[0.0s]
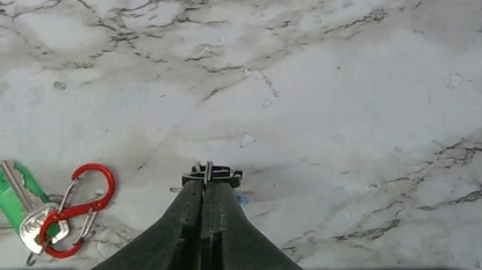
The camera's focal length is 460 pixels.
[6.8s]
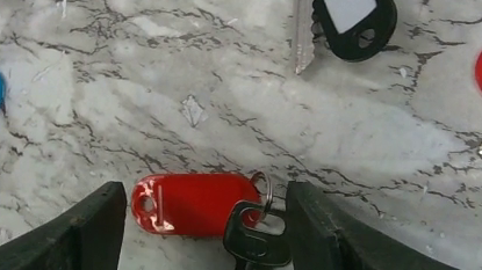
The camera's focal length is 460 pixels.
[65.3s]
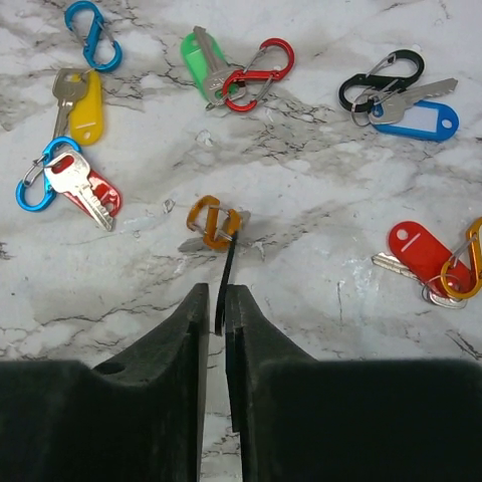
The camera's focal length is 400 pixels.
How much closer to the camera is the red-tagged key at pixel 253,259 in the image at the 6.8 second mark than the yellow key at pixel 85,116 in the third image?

3.4 inches

